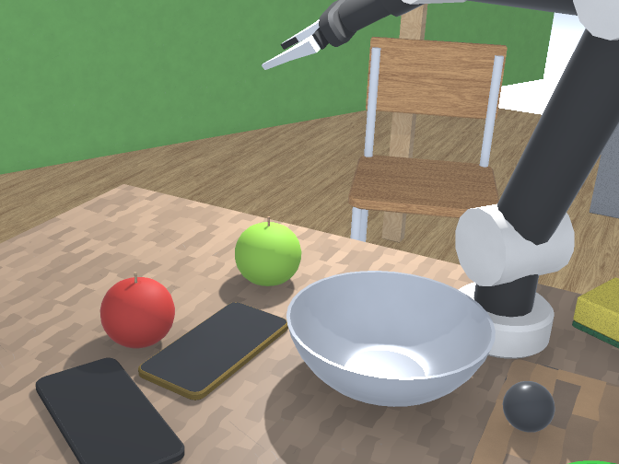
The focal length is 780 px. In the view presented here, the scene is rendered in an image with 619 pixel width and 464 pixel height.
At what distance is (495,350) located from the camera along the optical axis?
71.0 cm

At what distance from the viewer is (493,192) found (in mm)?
2334

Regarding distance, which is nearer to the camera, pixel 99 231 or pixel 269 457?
pixel 269 457

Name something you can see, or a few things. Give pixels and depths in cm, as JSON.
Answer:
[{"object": "ball", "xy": [529, 406], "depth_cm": 59.9}, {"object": "phone", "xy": [108, 416], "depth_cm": 60.5}, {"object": "bowl", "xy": [390, 336], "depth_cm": 72.6}]

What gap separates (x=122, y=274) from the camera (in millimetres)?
834

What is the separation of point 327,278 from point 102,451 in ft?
0.839

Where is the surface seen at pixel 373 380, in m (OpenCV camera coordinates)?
(0.048, 0.112, 0.584)

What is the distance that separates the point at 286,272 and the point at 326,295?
90 millimetres

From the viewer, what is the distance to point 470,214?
701 mm

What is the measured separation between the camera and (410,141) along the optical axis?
2.896 metres

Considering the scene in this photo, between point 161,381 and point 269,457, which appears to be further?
point 161,381

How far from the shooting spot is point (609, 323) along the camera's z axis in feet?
2.430

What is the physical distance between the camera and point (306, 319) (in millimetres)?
695

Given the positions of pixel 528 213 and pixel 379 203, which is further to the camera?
pixel 379 203

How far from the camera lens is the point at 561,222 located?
2.277 ft

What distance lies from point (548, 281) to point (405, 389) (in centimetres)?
237.3

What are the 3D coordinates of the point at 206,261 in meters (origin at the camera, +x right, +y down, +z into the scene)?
(-0.115, 0.034, 0.870)

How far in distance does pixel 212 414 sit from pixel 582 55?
0.396 metres
